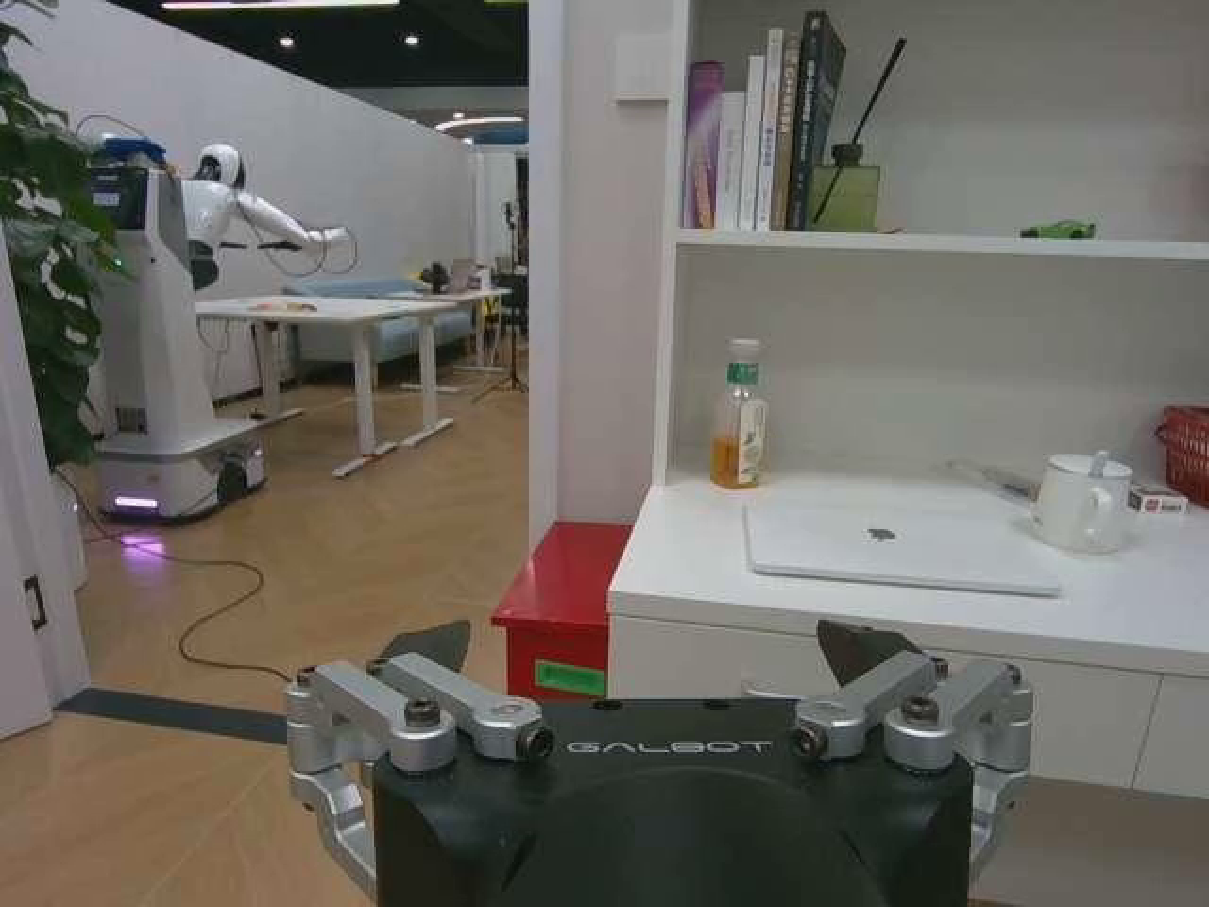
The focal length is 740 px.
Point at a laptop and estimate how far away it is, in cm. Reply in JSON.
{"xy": [926, 548], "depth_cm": 81.9}
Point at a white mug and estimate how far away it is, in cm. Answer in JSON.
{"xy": [1081, 511], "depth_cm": 83.0}
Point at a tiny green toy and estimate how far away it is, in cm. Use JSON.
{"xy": [1064, 227], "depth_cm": 92.3}
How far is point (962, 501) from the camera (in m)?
1.016
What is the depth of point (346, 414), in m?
4.587
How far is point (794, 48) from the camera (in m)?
0.907
